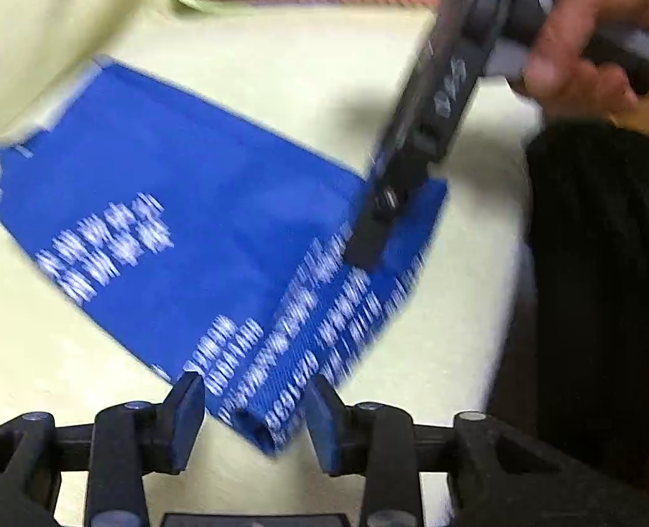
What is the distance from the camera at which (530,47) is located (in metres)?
0.190

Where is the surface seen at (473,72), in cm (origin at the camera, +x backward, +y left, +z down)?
(-16.7, -5.9, -7.3)

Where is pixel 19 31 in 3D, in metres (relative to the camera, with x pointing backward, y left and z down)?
(-0.430, 0.349, -0.285)

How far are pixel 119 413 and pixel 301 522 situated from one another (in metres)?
0.055

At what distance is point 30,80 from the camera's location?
0.464 meters

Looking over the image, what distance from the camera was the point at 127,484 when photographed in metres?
0.069

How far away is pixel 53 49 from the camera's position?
1.578 ft

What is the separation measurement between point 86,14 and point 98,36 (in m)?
0.039

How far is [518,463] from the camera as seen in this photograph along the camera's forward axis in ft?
0.273

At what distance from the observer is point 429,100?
0.173 metres

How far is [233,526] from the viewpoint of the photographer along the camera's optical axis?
61 millimetres

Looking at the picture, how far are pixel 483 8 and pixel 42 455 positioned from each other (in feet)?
0.654

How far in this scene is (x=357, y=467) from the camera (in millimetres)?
105

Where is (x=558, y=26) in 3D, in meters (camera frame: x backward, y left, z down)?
(-0.173, -0.106, -0.104)

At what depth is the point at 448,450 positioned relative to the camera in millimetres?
100
